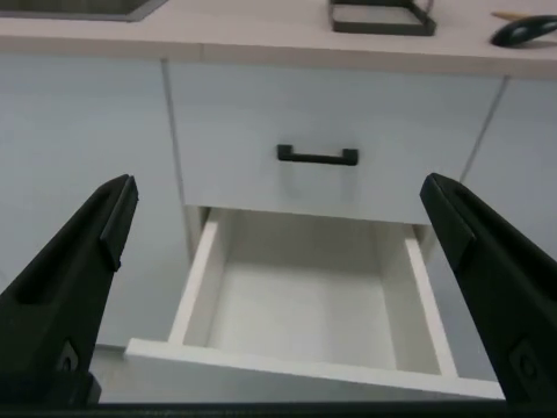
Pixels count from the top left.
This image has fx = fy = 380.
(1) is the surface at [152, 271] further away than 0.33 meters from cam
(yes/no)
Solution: Yes.
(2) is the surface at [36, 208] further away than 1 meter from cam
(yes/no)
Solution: No.
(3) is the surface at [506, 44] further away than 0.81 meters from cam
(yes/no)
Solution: No.
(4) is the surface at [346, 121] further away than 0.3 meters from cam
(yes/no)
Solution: Yes.
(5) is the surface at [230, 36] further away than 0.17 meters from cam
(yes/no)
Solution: Yes.
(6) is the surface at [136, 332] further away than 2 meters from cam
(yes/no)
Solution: No.
